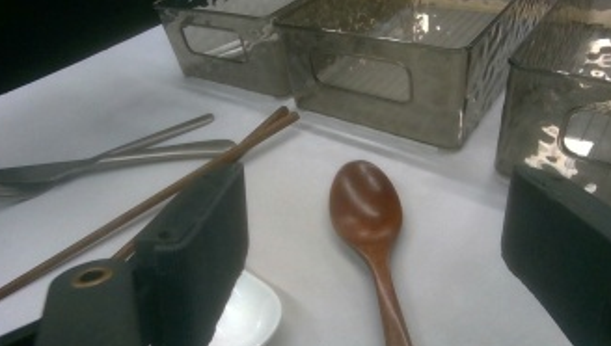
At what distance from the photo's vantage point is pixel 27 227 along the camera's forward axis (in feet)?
0.977

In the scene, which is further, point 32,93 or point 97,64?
point 97,64

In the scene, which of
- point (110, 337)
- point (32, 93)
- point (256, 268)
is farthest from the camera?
point (32, 93)

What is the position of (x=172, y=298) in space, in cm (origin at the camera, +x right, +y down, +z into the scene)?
(-2.2, 2.1, 7.1)

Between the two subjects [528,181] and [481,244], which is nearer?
[528,181]

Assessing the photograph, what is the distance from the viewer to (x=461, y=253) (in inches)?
8.37

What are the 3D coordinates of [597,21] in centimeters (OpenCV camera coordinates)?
(28.0, -14.6, 36.1)

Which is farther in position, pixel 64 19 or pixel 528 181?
pixel 64 19

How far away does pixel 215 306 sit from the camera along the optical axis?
8.3 cm

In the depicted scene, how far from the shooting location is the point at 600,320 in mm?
66

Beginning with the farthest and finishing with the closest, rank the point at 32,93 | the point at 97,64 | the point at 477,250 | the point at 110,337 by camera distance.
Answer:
the point at 97,64
the point at 32,93
the point at 477,250
the point at 110,337

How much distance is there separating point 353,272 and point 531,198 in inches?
5.69

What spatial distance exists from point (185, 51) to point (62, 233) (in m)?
0.213

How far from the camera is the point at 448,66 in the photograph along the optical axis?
0.765 ft

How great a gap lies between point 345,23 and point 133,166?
0.771ft

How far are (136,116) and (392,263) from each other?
29.0 centimetres

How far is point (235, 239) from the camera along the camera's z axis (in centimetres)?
9.4

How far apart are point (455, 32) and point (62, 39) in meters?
0.536

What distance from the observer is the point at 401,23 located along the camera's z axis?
0.448 meters

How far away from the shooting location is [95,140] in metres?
0.373

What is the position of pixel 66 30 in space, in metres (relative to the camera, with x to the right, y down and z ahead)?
(-0.339, -0.203, 0.596)

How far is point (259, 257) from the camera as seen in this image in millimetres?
238

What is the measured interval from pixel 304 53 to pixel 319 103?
0.044m
